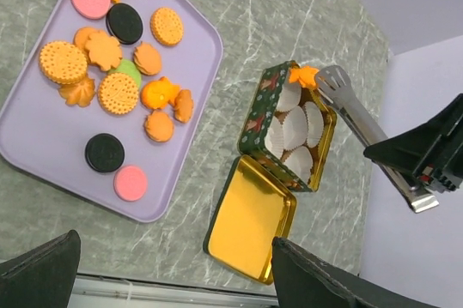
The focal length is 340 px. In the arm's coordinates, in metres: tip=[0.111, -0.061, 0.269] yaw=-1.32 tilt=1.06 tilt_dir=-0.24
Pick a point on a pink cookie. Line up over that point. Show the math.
Pink cookie: at (92, 6)
Spot straight below the gripper: (24, 216)
Error right in the image: about 0.065 m
Error up in the image: about 0.240 m
Image right, in the arm's axes = (cos(yaw), sin(yaw)) = (cos(-1.32), sin(-1.32)) = (0.248, -0.969)
Image up, in the arm's axes = (-sin(yaw), cos(yaw)) = (0.969, 0.248)
Move = error right * image right + error up * image up = 0.065 * (0.248, -0.969) + 0.240 * (0.969, 0.248) = (0.249, -0.003) m
Target = tip + move = (0.111, -0.061) + (0.249, -0.003) = (0.360, -0.064) m
Distance to move = sqrt(0.249^2 + (-0.003)^2) = 0.249 m
Lined up already (within 0.02 m)? 0.249 >= 0.02, so no
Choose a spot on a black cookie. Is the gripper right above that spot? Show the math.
Black cookie: at (124, 24)
Spot straight below the gripper: (24, 216)
Error right in the image: about 0.103 m
Error up in the image: about 0.230 m
Image right, in the arm's axes = (cos(yaw), sin(yaw)) = (cos(-1.32), sin(-1.32)) = (0.248, -0.969)
Image up, in the arm's axes = (-sin(yaw), cos(yaw)) = (0.969, 0.248)
Move = error right * image right + error up * image up = 0.103 * (0.248, -0.969) + 0.230 * (0.969, 0.248) = (0.248, -0.043) m
Target = tip + move = (0.111, -0.061) + (0.248, -0.043) = (0.359, -0.104) m
Distance to move = sqrt(0.248^2 + (-0.043)^2) = 0.252 m
Lined up (within 0.02 m)? 0.252 >= 0.02, so no
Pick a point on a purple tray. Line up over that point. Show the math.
Purple tray: at (43, 135)
Spot straight below the gripper: (24, 216)
Error right in the image: about 0.016 m
Error up in the image: about 0.088 m
Image right, in the arm's axes = (cos(yaw), sin(yaw)) = (cos(-1.32), sin(-1.32)) = (0.248, -0.969)
Image up, in the arm's axes = (-sin(yaw), cos(yaw)) = (0.969, 0.248)
Move = error right * image right + error up * image up = 0.016 * (0.248, -0.969) + 0.088 * (0.969, 0.248) = (0.089, 0.006) m
Target = tip + move = (0.111, -0.061) + (0.089, 0.006) = (0.200, -0.055) m
Distance to move = sqrt(0.089^2 + 0.006^2) = 0.089 m
Lined up already (within 0.02 m)? 0.089 >= 0.02, so no
